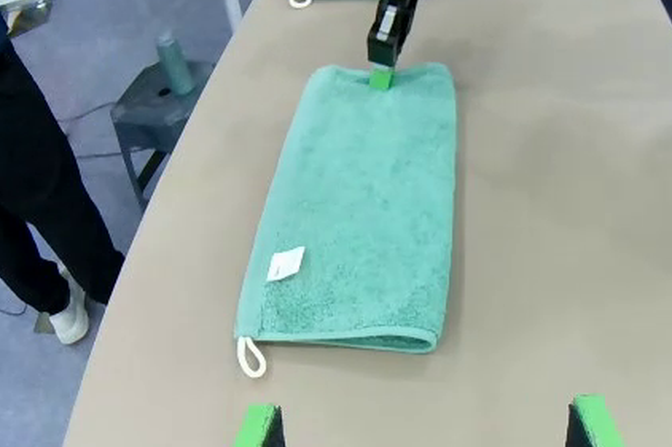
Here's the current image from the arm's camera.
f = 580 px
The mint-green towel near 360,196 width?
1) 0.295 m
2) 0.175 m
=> 2
